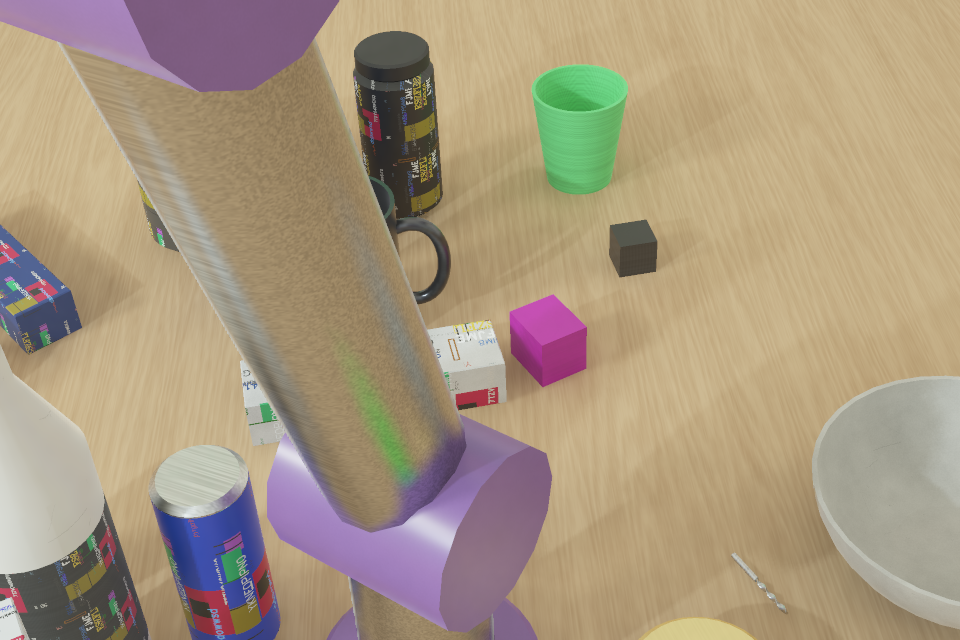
Depth of the block located at (633, 248) from the viewer? Round it.
Answer:
approx. 40 in
How far from the camera would you say the cup located at (579, 134) is? Round it.
Answer:
approx. 43 in
what depth is the point at (128, 639) at
Round it.
Answer:
approx. 28 in
From this vantage point, how far off is the jar located at (399, 118)? Round it.
Answer:
approx. 41 in
